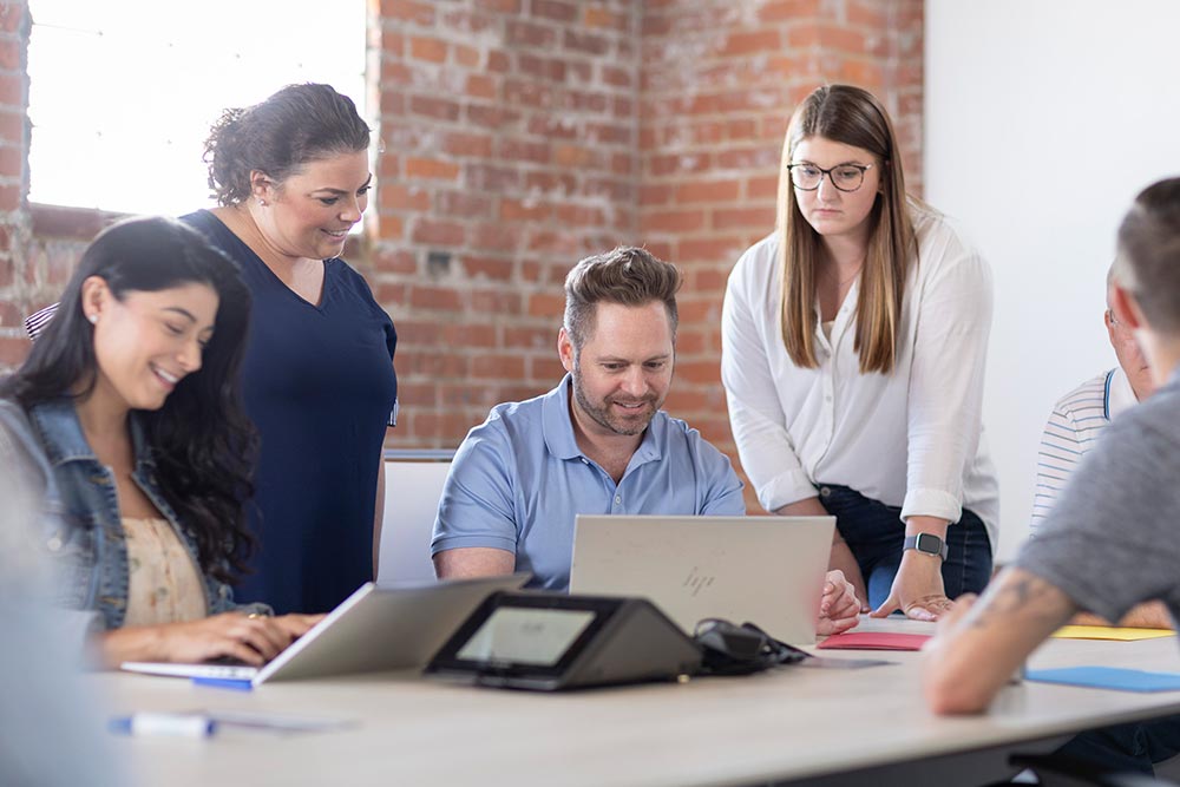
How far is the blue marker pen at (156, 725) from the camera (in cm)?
271.2
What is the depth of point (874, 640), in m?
3.38
